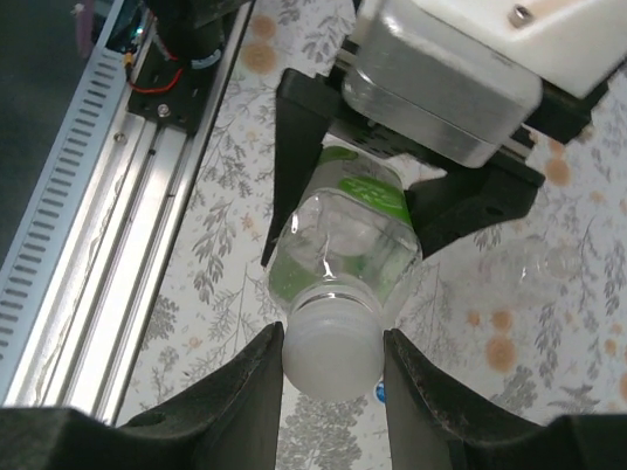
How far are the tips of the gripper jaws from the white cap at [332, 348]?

About 1.2 cm

